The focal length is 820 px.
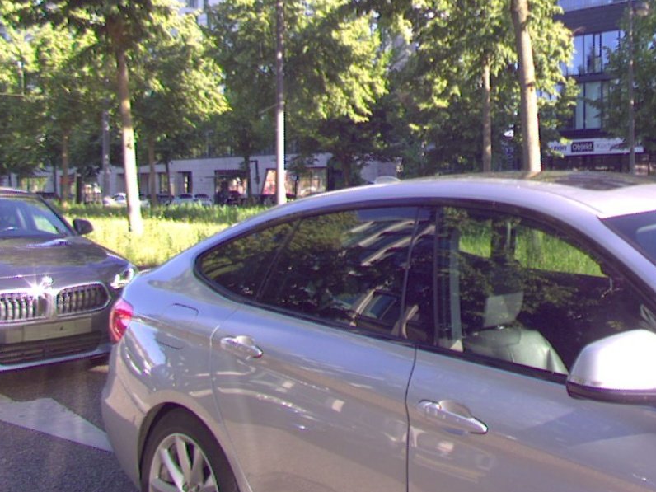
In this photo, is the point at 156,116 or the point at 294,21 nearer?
the point at 294,21

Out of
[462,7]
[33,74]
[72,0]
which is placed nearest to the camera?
[72,0]

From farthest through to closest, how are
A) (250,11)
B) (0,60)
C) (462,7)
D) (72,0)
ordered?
(250,11) → (462,7) → (0,60) → (72,0)

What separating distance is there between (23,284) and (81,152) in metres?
63.1

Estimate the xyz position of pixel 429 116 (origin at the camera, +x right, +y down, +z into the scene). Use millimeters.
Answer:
(4870, -5989, 38794)

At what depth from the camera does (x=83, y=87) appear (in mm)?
45298

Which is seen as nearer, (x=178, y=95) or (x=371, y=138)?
(x=178, y=95)

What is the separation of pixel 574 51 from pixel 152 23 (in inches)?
590

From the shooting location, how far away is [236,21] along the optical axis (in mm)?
32335

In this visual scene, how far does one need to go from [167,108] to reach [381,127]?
500 inches

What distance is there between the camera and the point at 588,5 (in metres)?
49.0

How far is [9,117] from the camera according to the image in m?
53.0

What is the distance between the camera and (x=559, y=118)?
121ft

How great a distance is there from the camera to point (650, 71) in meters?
30.2

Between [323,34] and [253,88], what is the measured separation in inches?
206

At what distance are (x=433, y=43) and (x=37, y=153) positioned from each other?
5609 centimetres

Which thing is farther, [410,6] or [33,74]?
[33,74]

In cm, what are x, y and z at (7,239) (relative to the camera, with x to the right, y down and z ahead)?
(-297, -9, 842)

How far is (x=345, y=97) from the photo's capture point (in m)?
33.7

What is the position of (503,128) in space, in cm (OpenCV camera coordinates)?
(794, -513, 3634)

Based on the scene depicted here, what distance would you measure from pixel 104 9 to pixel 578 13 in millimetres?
40220

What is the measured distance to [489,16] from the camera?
2312cm

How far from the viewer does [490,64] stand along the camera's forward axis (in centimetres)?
2499
